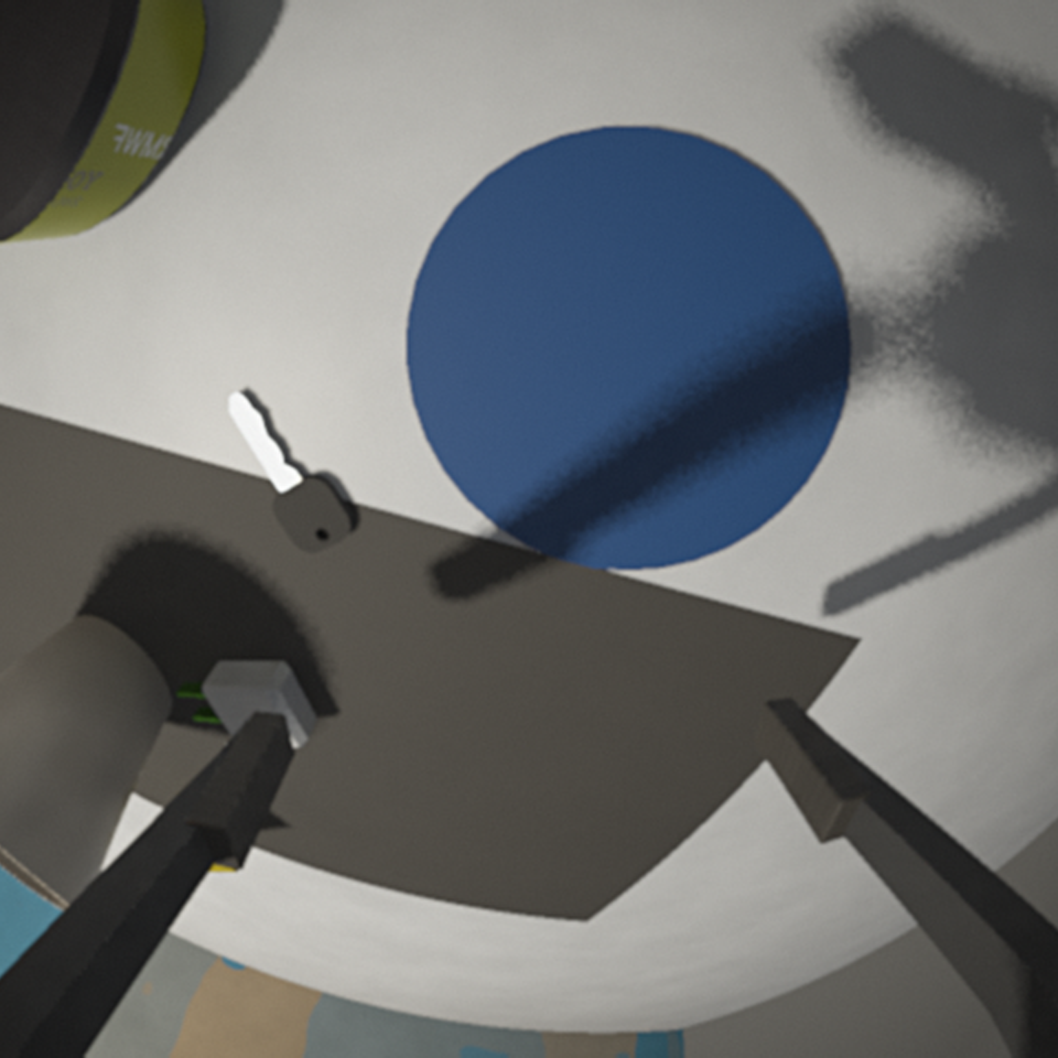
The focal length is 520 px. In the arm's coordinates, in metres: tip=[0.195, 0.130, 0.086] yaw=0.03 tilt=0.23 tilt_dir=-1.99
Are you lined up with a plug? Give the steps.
Plug: at (252, 693)
Where the gripper would land: (537, 625)
Gap right in the image ≈ -0.086 m
Gap up in the image ≈ -0.023 m
Image right, in the arm's axes = (cos(yaw), sin(yaw)) = (cos(0.03), sin(0.03)) = (1.000, 0.030)
Image up, in the arm's axes = (-sin(yaw), cos(yaw)) = (-0.030, 1.000)
Move = gap right × image right + gap up × image up = -0.086 × (1.000, 0.030) + (-0.023) × (-0.030, 1.000) = (-0.085, -0.026) m
Goal = tip + move = (0.195, 0.130) + (-0.085, -0.026) = (0.110, 0.104) m
Length of the move = √((-0.085)² + (-0.026)²) = 0.089 m
Lined up (within 0.02 m)? 0.089 ≥ 0.02, so no
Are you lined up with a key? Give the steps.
Key: at (298, 492)
Where the gripper would land: (537, 625)
Gap right in the image ≈ -0.061 m
Gap up in the image ≈ 0.040 m
Image right, in the arm's axes = (cos(yaw), sin(yaw)) = (cos(0.03), sin(0.03)) = (1.000, 0.030)
Image up, in the arm's axes = (-sin(yaw), cos(yaw)) = (-0.030, 1.000)
Move = gap right × image right + gap up × image up = -0.061 × (1.000, 0.030) + 0.040 × (-0.030, 1.000) = (-0.062, 0.038) m
Goal = tip + move = (0.195, 0.130) + (-0.062, 0.038) = (0.133, 0.168) m
Length of the move = √((-0.062)² + 0.038²) = 0.073 m
Lined up (within 0.02 m)? 0.073 ≥ 0.02, so no
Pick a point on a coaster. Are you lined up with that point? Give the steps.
Coaster: at (629, 347)
Where the gripper would land: (537, 625)
Gap right in the image ≈ 0.017 m
Gap up in the image ≈ 0.076 m
Image right, in the arm's axes = (cos(yaw), sin(yaw)) = (cos(0.03), sin(0.03)) = (1.000, 0.030)
Image up, in the arm's axes = (-sin(yaw), cos(yaw)) = (-0.030, 1.000)
Move = gap right × image right + gap up × image up = 0.017 × (1.000, 0.030) + 0.076 × (-0.030, 1.000) = (0.015, 0.077) m
Goal = tip + move = (0.195, 0.130) + (0.015, 0.077) = (0.210, 0.207) m
Length of the move = √(0.015² + 0.077²) = 0.078 m
Lined up (within 0.02 m)? 0.078 ≥ 0.02, so no
